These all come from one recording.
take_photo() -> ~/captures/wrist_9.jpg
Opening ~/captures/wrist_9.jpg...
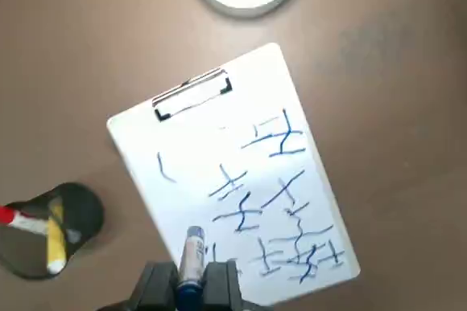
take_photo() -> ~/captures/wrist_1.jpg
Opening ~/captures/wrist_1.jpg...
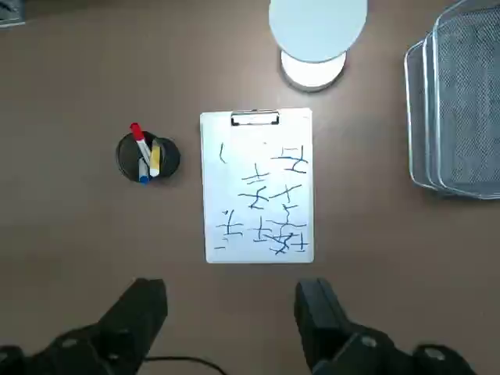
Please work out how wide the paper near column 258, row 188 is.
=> About 0.220 m.
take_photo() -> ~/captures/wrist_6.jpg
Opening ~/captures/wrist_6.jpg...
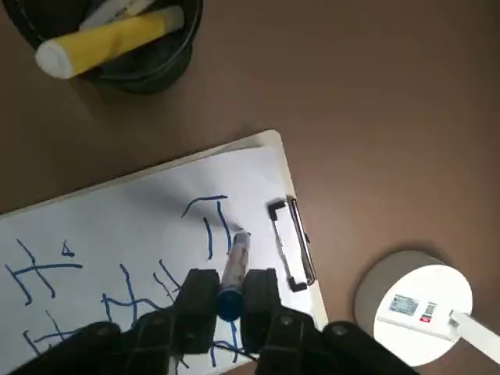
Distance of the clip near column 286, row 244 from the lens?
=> About 0.290 m.
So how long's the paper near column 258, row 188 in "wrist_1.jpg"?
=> About 0.309 m.
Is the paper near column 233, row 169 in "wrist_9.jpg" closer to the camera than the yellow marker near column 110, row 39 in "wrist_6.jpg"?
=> No.
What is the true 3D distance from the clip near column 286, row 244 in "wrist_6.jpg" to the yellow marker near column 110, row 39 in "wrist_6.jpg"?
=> About 0.215 m.
